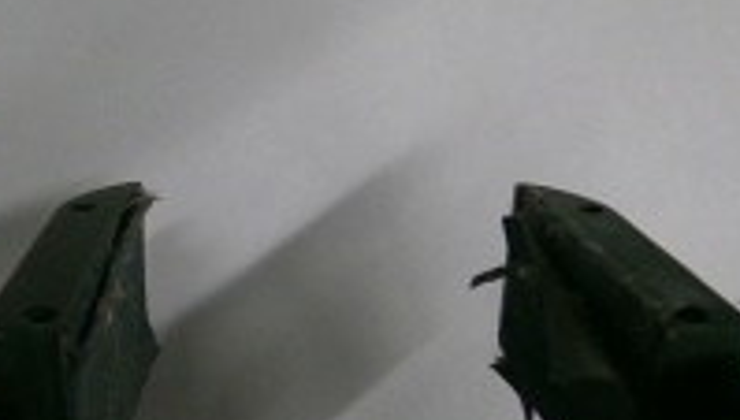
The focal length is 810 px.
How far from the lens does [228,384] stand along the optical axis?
0.114 metres

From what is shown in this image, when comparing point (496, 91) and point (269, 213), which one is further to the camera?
point (496, 91)

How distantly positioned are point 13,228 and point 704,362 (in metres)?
0.085

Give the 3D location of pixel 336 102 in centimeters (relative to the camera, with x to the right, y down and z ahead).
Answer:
(-0.6, -1.7, 12.9)

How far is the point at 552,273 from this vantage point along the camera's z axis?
9.2cm

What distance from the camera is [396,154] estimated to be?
0.132m

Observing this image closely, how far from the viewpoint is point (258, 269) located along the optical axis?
0.391 feet

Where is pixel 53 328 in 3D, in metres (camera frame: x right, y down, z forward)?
(-0.026, 0.010, 0.063)

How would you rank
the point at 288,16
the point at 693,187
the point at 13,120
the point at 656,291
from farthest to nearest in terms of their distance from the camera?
1. the point at 693,187
2. the point at 288,16
3. the point at 13,120
4. the point at 656,291

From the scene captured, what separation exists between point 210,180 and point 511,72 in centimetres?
5.7

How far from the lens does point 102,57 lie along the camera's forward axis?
11.5 cm

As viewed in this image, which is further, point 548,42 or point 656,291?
point 548,42

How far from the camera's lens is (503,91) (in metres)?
0.142

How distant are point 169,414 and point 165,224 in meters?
0.027

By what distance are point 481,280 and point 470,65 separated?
3.7cm

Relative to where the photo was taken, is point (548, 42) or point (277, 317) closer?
point (277, 317)

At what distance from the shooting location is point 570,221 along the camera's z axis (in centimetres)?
9.1

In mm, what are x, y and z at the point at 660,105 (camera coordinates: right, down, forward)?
(52, -19, 156)

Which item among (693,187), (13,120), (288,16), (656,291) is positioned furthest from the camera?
(693,187)

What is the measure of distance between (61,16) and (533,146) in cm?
8.0

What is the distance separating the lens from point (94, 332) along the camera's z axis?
70 mm

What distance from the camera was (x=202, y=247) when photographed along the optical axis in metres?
0.116
